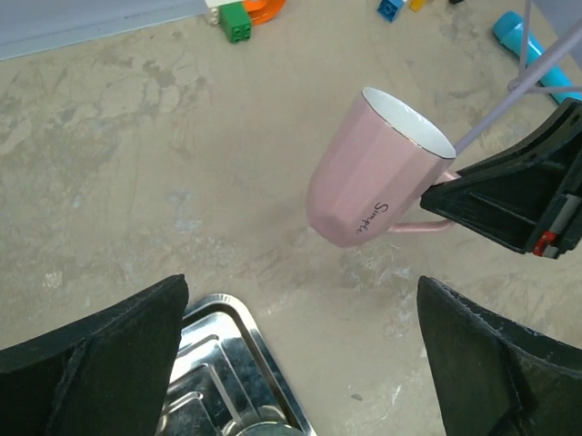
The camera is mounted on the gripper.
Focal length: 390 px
depth of the mug @ (374, 173)
No need to be exact. Say it as you would aloud.

Twenty-six centimetres

Pixel (115, 146) is less than 92 centimetres from camera, true?

Yes

Find the depth of pixel (345, 411). No need to be exact. Say it as you would aloud.

Forty-five centimetres

Could you tell me how far apart the mug @ (374, 173) and pixel (467, 289) really are? No need to be exact. Say it as you would aloud.

Thirty-four centimetres

